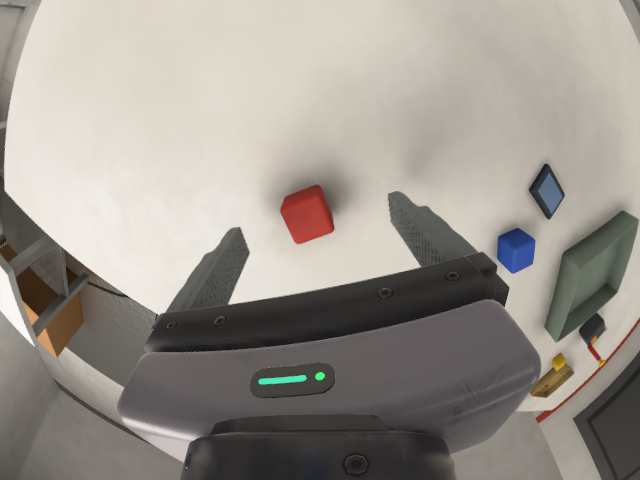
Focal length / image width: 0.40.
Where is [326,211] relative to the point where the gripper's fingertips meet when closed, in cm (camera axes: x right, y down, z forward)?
(0.8, -0.9, 0.1)

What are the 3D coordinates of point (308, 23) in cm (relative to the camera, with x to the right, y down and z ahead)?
(-0.9, -17.0, 14.8)

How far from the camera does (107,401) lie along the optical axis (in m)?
2.220

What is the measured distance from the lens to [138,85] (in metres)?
0.159

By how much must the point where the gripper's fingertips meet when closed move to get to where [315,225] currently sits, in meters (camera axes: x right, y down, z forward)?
(0.000, 0.001, 0.005)

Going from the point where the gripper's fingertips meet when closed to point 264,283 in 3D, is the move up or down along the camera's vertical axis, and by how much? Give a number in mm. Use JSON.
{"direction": "down", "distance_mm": 57}

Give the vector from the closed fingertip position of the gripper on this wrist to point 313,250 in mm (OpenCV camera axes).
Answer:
(-3, 22, 53)

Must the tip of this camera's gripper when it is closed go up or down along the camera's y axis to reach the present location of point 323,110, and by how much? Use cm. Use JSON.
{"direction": "up", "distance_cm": 9.0}

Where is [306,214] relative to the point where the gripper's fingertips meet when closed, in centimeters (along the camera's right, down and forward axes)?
(-0.7, -0.7, 0.1)

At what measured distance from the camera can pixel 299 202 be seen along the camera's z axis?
0.183 meters

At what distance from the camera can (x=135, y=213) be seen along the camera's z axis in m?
0.216

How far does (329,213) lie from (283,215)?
0.035 metres

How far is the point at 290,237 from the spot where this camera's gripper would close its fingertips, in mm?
53

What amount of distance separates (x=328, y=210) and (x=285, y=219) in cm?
3.3

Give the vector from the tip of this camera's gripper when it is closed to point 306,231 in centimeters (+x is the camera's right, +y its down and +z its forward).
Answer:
(-0.7, 0.5, 0.7)

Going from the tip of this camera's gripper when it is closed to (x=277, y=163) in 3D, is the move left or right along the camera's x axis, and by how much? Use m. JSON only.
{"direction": "left", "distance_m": 0.032}

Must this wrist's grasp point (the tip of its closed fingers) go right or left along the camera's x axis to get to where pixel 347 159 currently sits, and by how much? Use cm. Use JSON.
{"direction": "right", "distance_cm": 2.6}

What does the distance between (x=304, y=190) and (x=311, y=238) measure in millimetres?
40

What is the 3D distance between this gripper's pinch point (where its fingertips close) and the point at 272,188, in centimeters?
5.5

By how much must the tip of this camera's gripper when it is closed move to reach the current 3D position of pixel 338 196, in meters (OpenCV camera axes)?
(0.019, -0.026, 0.030)
